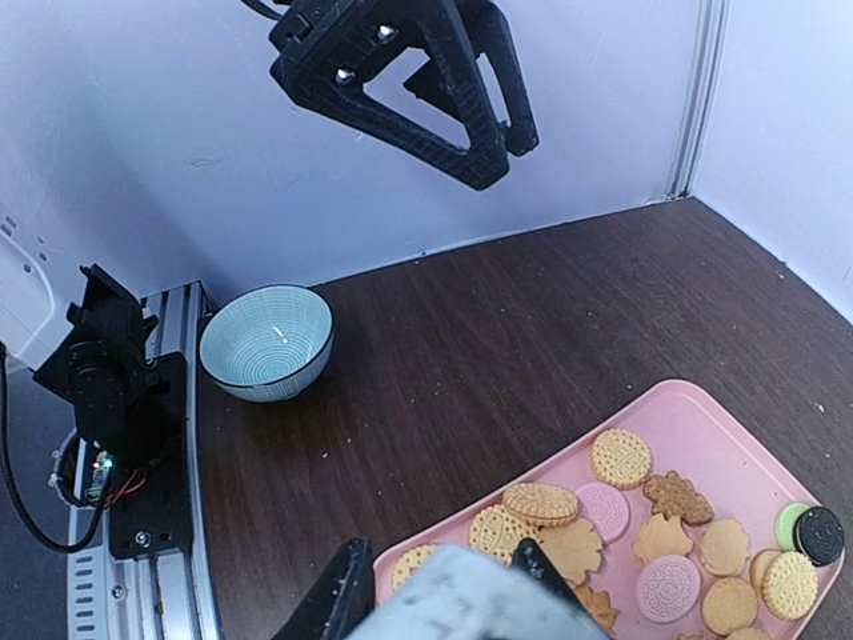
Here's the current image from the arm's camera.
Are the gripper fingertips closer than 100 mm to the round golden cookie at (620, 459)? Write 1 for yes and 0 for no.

0

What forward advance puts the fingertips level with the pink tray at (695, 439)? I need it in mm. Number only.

182

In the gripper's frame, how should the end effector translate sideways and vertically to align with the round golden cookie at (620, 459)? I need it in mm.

right by 131, then down by 123

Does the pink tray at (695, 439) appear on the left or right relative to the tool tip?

right

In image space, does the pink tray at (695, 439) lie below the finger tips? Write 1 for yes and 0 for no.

0

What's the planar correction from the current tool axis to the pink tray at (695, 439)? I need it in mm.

right by 204, then down by 125

